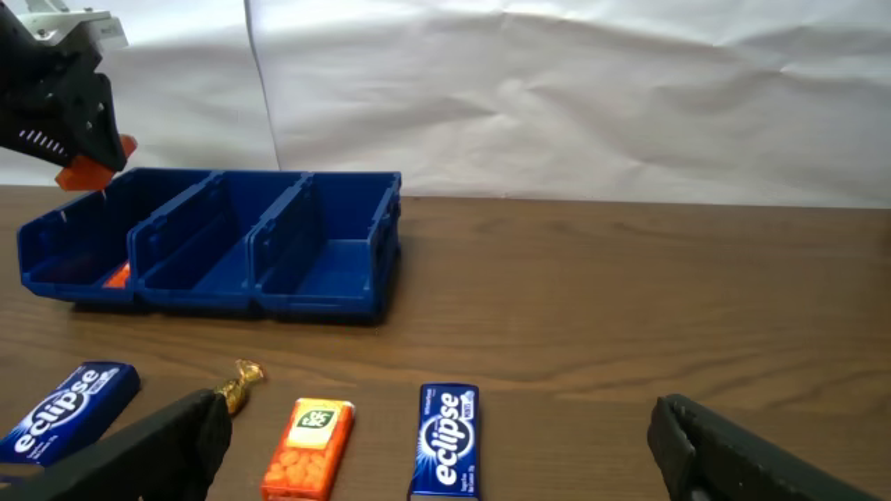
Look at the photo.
What left-right and up-down translation of the end effector aligns it with the orange box at (301, 472), leaving depth alone? Round it. Answer in a sentence. -> Go 0.08 meters to the left and 0.15 meters down.
I'm the arm. In my wrist camera, how far is the blue mint box at (447, 459) above or below where I'm pointing? Round it. Answer in a sentence. -> I'd say 0.14 meters down.
Is the blue three-compartment tray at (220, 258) leftwards compared to the claw? Return a boolean. -> true
Along the tool's pointing axis, how far past the tip is the orange box at (301, 472)? Round it. Tell me briefly. -> 0.09 meters along the approach axis.
Along the approach axis only, how far from the fingertips to the blue mint box at (447, 459)? Round it. Answer in a sentence. -> The blue mint box at (447, 459) is 0.09 meters ahead.
